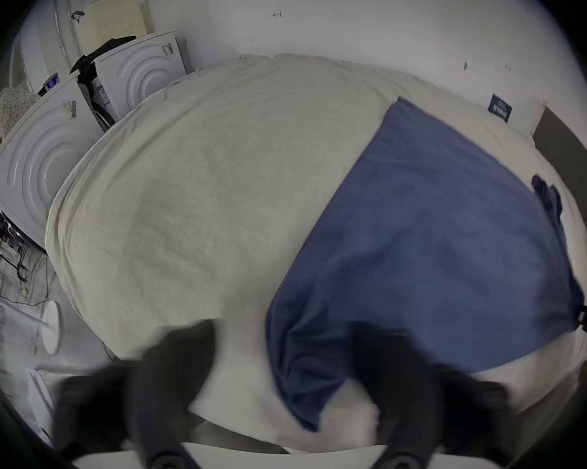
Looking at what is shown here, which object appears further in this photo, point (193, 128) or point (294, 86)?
point (294, 86)

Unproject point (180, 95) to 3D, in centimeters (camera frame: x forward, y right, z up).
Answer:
(41.0, -33.3, 41.8)

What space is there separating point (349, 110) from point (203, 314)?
0.352 m

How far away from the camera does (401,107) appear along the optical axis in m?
0.281

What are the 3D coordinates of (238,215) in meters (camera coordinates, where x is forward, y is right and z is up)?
(0.177, -0.052, 0.018)

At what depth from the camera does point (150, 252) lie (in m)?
0.158

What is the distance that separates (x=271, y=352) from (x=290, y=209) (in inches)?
4.86

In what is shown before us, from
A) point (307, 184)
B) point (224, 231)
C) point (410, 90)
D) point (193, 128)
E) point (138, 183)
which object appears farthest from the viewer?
point (410, 90)

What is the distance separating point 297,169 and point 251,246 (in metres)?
0.101

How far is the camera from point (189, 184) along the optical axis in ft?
0.663

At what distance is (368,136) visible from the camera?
0.770 ft

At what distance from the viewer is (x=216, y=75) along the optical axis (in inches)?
19.59

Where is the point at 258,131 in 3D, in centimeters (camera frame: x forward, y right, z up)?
(25.1, -4.9, 15.1)

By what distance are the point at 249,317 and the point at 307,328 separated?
0.147 feet

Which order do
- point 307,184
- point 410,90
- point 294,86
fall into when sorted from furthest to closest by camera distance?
point 410,90 → point 294,86 → point 307,184

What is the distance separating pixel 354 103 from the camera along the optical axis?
292 mm

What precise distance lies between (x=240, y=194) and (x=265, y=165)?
49 millimetres

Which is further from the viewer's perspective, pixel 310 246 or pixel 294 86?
pixel 294 86

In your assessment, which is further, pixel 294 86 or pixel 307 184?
pixel 294 86

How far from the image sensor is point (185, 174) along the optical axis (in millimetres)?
212

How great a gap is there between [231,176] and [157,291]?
14.3 centimetres

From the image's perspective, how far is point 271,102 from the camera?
0.304 metres

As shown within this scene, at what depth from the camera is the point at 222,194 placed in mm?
191
